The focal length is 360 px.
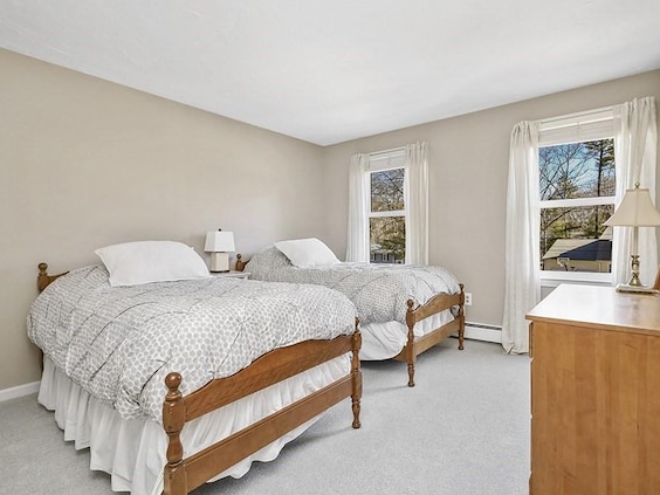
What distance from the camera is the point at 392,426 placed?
2.18 meters

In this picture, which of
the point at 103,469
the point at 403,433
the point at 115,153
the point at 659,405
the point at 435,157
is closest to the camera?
the point at 659,405

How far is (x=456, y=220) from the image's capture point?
402 centimetres

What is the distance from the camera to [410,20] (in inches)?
88.0

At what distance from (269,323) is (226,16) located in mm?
1843

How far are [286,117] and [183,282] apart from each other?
2236mm

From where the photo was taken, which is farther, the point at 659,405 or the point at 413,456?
the point at 413,456

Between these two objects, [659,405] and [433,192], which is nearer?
[659,405]

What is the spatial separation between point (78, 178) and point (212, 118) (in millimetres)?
1444

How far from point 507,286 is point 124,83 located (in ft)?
13.1

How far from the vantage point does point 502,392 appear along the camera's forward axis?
2.61 metres

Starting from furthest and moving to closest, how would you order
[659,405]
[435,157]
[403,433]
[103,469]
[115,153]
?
1. [435,157]
2. [115,153]
3. [403,433]
4. [103,469]
5. [659,405]

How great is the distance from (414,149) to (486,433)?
124 inches

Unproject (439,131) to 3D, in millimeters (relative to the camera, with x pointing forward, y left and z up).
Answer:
(4132, -1263, 1331)

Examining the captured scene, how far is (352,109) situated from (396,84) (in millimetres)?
698

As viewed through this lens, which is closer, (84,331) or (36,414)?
(84,331)

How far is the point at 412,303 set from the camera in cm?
282

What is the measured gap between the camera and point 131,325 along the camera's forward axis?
1.60m

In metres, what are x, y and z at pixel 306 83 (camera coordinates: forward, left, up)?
(3.15, 0.20, 1.42)

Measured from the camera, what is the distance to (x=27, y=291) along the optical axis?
2.76 m

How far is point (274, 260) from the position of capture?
396 cm

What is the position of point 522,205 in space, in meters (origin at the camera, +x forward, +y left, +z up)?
(3.48, -1.89, 0.41)

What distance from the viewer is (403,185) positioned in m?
4.58
